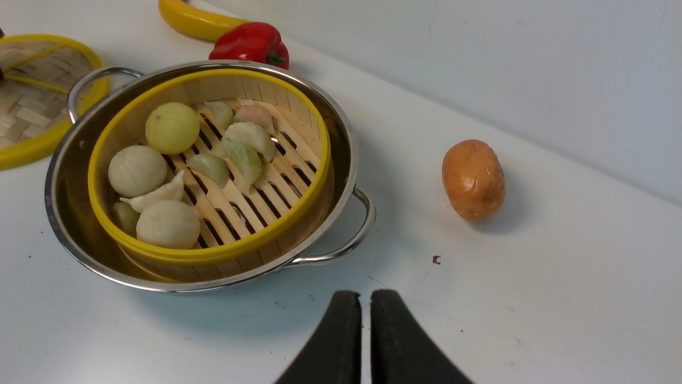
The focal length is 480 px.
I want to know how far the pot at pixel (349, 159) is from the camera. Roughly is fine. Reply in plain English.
From the viewpoint of this photo, the pot at pixel (349, 159) is 18 inches away.
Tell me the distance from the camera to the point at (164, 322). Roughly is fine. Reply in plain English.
In this image, the depth of the point at (164, 322) is roughly 17 inches.
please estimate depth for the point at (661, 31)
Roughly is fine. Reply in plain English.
The point at (661, 31) is at a depth of 17 inches.
